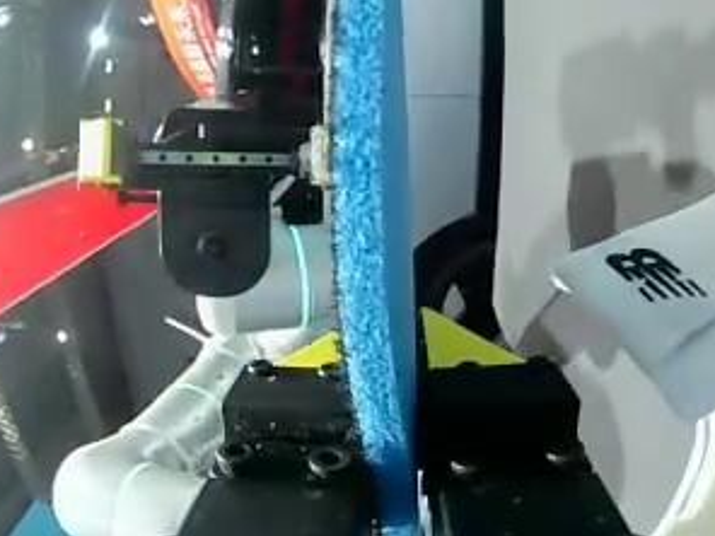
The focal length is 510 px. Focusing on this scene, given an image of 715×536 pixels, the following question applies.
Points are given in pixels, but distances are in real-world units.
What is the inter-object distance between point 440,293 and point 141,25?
474.7 cm

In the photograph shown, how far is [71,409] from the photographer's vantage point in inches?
216.15

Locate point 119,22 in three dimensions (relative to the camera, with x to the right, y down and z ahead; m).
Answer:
(-2.874, -2.663, 5.051)

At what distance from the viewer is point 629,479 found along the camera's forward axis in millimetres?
396

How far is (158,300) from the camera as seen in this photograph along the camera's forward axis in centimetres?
599.9

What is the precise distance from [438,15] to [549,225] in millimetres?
2008

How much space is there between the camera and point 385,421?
2.56 inches

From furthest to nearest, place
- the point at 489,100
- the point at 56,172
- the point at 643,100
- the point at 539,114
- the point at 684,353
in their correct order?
1. the point at 56,172
2. the point at 489,100
3. the point at 539,114
4. the point at 643,100
5. the point at 684,353

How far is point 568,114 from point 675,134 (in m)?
0.241

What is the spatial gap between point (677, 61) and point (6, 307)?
18.649ft

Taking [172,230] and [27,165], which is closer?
[172,230]

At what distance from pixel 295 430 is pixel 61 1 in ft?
20.004

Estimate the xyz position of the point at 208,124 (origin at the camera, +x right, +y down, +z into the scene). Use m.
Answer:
(-0.088, -0.080, 0.283)

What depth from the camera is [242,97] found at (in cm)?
249.3

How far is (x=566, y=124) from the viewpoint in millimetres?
552

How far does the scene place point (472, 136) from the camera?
2.472m

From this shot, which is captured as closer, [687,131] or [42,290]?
[687,131]

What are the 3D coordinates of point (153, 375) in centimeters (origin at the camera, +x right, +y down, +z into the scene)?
(-264.6, 153.6, 632.2)

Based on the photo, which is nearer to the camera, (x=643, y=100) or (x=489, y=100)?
(x=643, y=100)

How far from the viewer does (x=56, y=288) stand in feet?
17.024

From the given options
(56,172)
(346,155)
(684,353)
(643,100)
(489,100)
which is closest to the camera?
(346,155)

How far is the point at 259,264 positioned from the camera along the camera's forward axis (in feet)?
0.981

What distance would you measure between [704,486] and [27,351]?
19.963 feet
